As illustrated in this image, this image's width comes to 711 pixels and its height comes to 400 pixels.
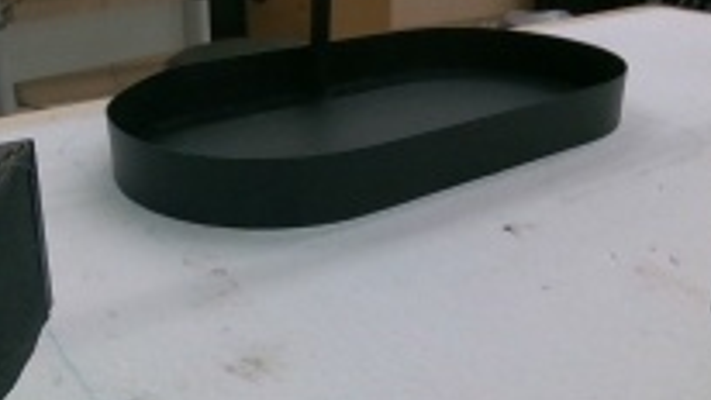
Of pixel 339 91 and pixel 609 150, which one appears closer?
pixel 609 150

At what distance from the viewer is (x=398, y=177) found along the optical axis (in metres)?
0.315

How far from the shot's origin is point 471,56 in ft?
1.664

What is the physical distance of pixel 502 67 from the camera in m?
0.502

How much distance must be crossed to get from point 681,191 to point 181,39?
194.3cm

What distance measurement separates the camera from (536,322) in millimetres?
245

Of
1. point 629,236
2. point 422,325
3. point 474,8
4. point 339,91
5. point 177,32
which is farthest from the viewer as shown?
point 474,8

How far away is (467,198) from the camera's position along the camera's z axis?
0.330m

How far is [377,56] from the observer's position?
1.581 feet

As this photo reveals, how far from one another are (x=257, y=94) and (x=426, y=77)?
121mm

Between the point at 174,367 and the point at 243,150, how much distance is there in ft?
0.569

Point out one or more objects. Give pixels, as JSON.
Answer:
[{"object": "black oval tray", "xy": [371, 129]}]

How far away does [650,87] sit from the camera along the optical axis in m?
0.489

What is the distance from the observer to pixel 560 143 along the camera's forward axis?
37.7cm

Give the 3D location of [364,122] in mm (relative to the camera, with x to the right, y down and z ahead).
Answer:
(4, -44, 417)

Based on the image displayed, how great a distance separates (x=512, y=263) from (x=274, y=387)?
10.6cm

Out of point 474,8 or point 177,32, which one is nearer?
point 177,32

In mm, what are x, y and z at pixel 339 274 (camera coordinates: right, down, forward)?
(-6, 26, 270)
